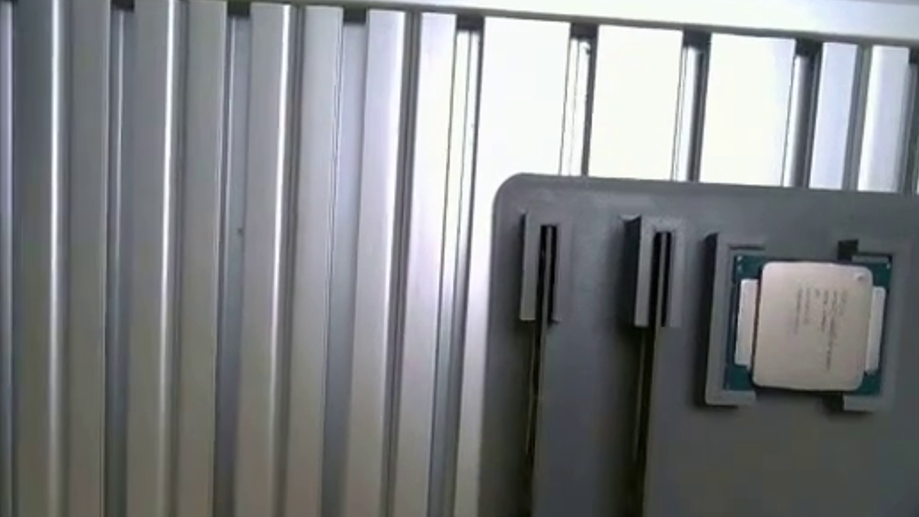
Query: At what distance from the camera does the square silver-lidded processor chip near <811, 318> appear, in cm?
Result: 23.0 cm
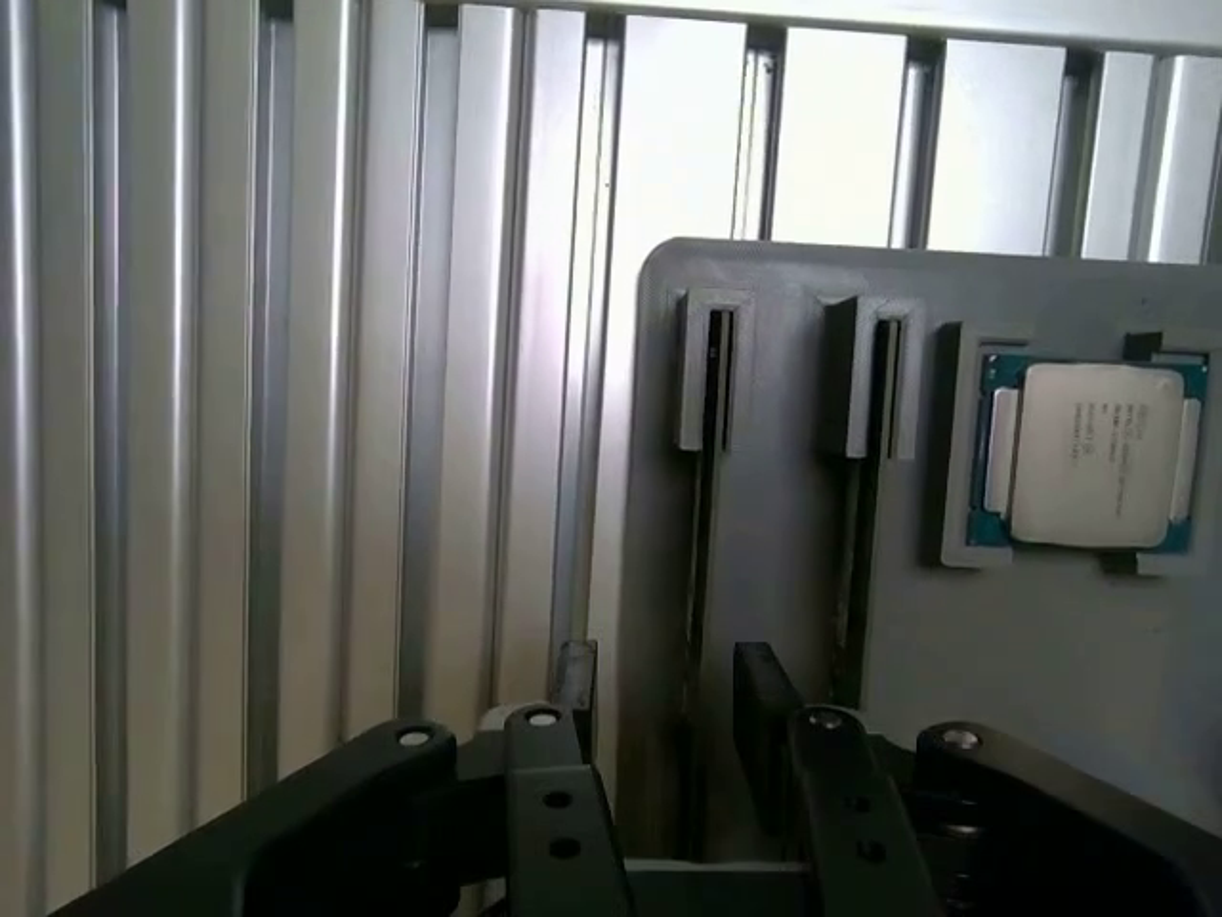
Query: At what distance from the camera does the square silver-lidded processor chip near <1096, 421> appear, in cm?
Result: 17.1 cm
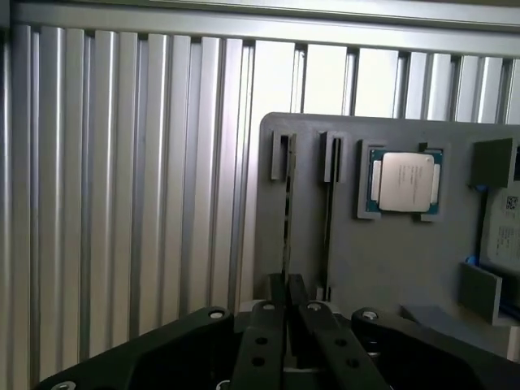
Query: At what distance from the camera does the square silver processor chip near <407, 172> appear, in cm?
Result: 22.8 cm
